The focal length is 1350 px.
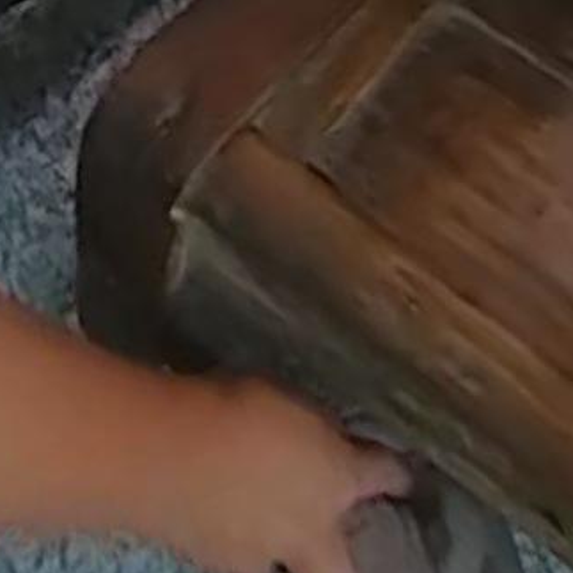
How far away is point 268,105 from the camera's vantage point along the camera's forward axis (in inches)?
17.72

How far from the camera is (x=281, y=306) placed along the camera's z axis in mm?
485

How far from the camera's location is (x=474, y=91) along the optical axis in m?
0.49

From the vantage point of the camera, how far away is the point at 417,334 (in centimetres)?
42.9

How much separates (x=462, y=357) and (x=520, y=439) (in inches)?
1.22

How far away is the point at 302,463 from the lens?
0.48 m

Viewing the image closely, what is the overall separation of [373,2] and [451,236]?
0.09m

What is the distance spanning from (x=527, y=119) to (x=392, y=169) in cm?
6.2

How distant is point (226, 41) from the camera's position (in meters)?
0.45

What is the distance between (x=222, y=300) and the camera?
507 mm

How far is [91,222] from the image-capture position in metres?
0.49

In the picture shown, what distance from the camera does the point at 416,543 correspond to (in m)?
0.54

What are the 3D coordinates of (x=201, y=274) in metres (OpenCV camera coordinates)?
(-0.032, -0.005, 0.502)

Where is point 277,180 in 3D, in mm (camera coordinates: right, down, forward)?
(-3, -35, 435)

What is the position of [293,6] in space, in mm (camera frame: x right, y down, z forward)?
(3, -98, 467)

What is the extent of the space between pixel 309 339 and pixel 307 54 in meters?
0.10

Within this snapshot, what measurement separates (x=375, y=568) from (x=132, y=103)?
208 mm

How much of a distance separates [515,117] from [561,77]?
0.03 metres
